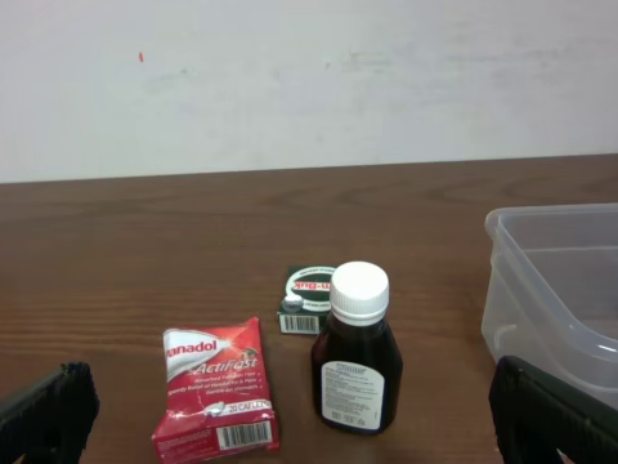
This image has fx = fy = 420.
(1) Would you say the pale wall at (280,77) or the packet at (218,405) is farther from the camera?
a: the packet b: the pale wall
Solution: b: the pale wall
(2) What distance separates the packet at (218,405) from point (546,290)?
a: 4.0cm b: 18.9cm c: 8.7cm
Solution: b: 18.9cm
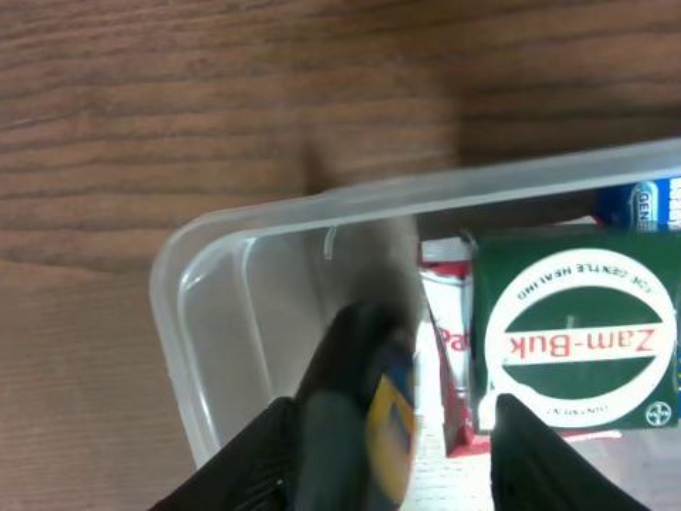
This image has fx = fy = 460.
(3) Would you say point (172,169) or the green Zam-Buk box at (580,334) is farther from the camera?
a: the green Zam-Buk box at (580,334) b: point (172,169)
Solution: b: point (172,169)
(4) What distance separates the green Zam-Buk box at (580,334) from the red pack at (446,307)?
a: 4.4cm b: 2.9cm
Solution: a: 4.4cm
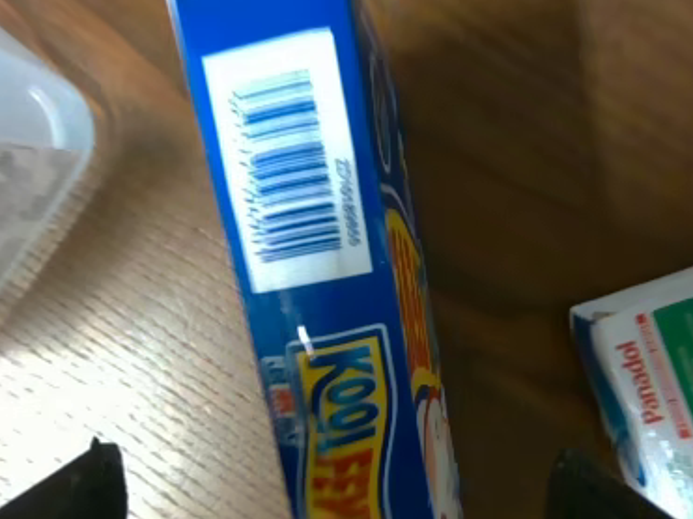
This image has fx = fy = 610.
(5) Would you say the blue Kool Fever box at (324,277) or point (70,139) is farther from the camera?
a: point (70,139) b: the blue Kool Fever box at (324,277)
Solution: a: point (70,139)
(6) What distance separates the blue Kool Fever box at (324,277) from point (98,419)?
a: 20.6cm b: 14.4cm
Solution: b: 14.4cm
